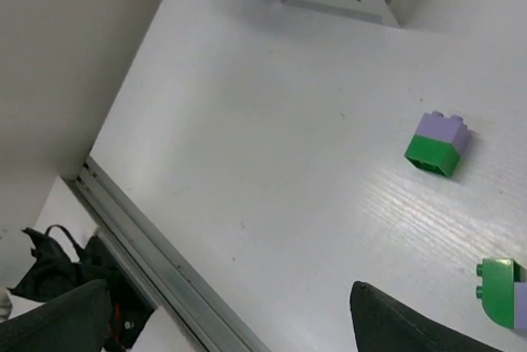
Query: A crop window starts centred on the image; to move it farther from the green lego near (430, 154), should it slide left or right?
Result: Left.
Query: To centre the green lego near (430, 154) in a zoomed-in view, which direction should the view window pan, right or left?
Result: Right.
